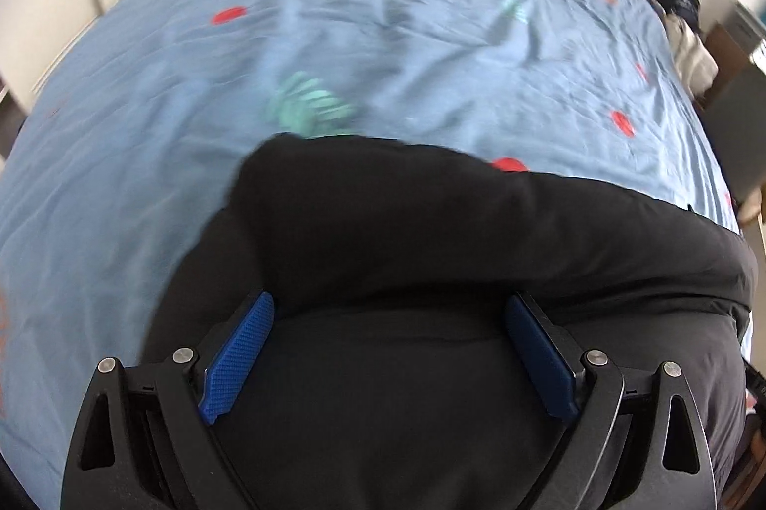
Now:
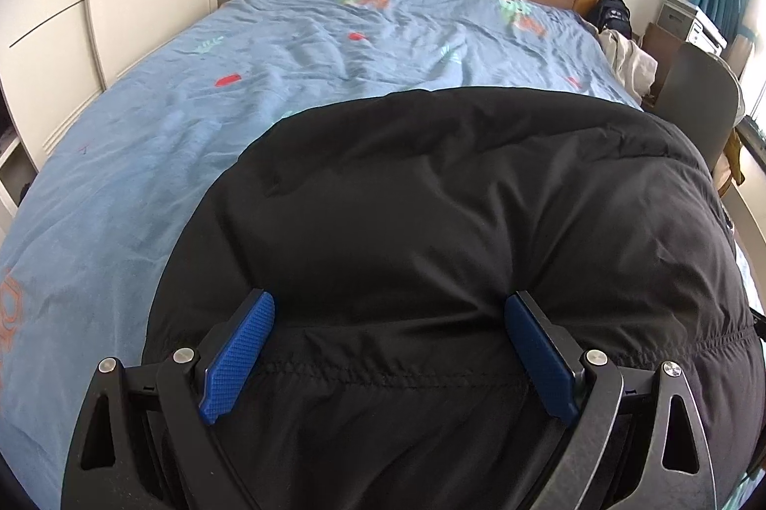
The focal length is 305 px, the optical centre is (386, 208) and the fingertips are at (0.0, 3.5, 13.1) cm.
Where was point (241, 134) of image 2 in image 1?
[231, 107]
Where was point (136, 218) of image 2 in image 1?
[104, 227]
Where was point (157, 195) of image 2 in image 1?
[126, 197]
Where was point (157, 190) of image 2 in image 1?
[126, 189]
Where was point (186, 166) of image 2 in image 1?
[159, 154]
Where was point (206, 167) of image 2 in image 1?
[183, 158]
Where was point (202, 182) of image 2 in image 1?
[178, 185]
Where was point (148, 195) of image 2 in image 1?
[116, 195]
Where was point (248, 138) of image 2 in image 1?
[240, 119]
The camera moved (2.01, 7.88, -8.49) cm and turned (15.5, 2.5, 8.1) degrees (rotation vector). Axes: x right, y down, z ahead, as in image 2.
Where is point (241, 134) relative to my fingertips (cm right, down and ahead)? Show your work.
Match in image 1: (231, 107)
Lens distortion: significant, but it mostly cancels in the depth
With the camera's turn undone = (231, 107) rotated by (-15.5, -2.5, -8.1) degrees = (214, 214)
Parallax in y = 214 - 134 = 80 px
Pixels from centre = 214 - 208 = 6 px
Depth = (focal length · move down - pixels from centre · move ahead) / parallax = (305 · 7.88 - 6 · (-8.49)) / 80 = (2403.4 - (-50.94)) / 80 = 2454.34 / 80 = 30.7 cm
Right of the camera ≈ -16.3 cm
Down from the camera ≈ -8.3 cm
From the fingertips = (right, down, depth) - fingertips = (-16.3, -8.3, 30.7) - (0.0, 3.5, 13.1) = (-16.3, -11.8, 17.6) cm
Between the fingers? no
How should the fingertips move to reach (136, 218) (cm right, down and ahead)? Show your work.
Match in image 1: (104, 227)
Lens distortion: too large to triangulate
Estimated depth ≈ 21.8 cm
Right of the camera ≈ -23.9 cm
Down from the camera ≈ 1.0 cm
From the fingertips = (right, down, depth) - fingertips = (-23.9, 1.0, 21.8) - (0.0, 3.5, 13.1) = (-23.9, -2.5, 8.7) cm
Between the fingers? no
